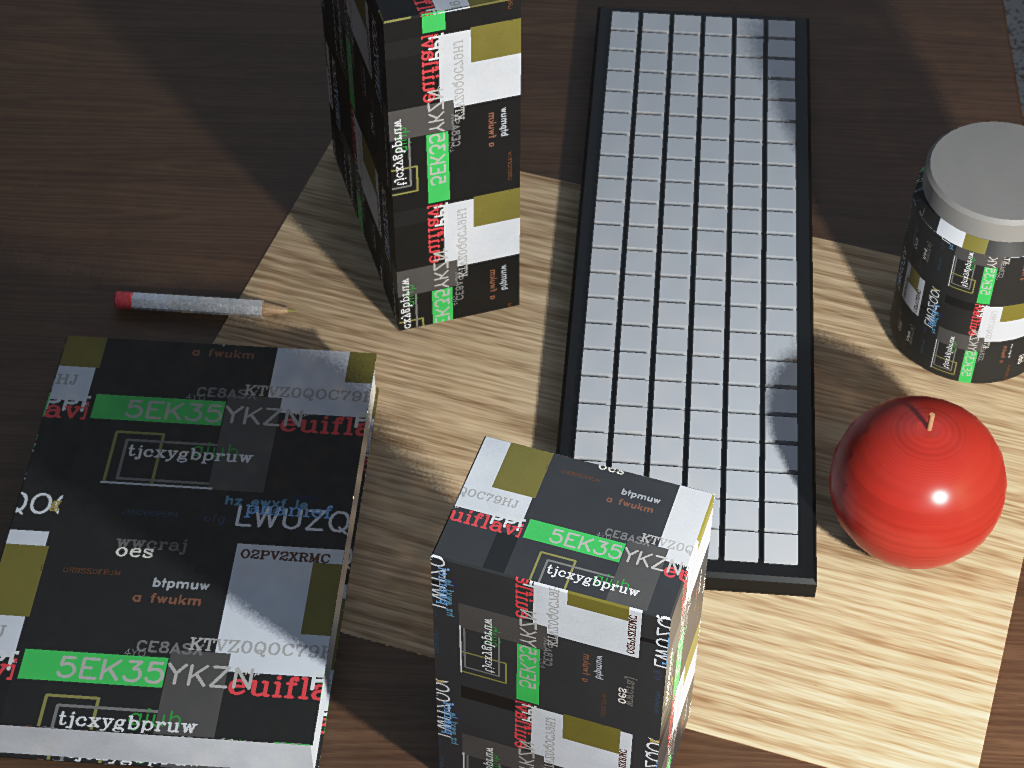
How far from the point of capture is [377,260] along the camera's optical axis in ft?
3.83

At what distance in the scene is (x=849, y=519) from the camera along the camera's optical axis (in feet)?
3.32

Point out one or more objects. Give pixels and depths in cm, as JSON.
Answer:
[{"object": "keyboard", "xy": [701, 280], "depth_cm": 115.0}, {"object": "box", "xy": [566, 613], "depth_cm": 84.1}]

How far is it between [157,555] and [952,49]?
0.60m

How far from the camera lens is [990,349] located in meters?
1.09

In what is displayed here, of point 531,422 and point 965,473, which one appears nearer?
point 965,473

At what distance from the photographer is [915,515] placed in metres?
0.99

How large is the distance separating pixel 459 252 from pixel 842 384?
21.3 centimetres

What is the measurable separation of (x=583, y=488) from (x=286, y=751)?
19.5 cm

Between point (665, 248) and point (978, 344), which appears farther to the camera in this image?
point (665, 248)

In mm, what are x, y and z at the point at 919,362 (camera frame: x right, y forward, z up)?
(214, 1121, 11)

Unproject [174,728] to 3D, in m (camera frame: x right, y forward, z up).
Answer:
(-0.149, 0.945, -0.152)

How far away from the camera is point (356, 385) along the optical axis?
108.3cm

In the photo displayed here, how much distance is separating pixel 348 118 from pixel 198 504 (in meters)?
0.25

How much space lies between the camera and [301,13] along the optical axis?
1.33 metres

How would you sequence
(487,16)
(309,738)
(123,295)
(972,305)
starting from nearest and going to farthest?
(309,738) < (487,16) < (972,305) < (123,295)

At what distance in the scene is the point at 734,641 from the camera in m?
1.01

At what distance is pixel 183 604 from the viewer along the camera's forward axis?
99.0 cm
